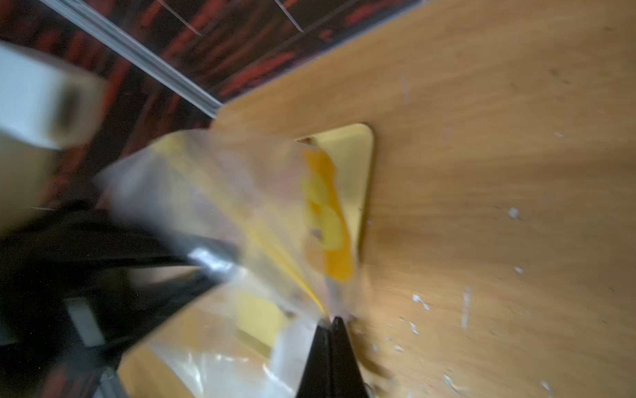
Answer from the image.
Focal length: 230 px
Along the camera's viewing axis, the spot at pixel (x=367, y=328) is 23.6cm out.
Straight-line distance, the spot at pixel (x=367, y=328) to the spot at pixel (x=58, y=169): 73.7cm.
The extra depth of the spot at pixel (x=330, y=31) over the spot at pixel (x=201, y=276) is 31.4cm.
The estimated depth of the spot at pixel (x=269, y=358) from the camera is 29.7cm.
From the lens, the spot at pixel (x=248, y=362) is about 31.8cm away.
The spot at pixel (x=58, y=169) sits 54.9cm from the camera.
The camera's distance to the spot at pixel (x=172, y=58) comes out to 64.8cm.
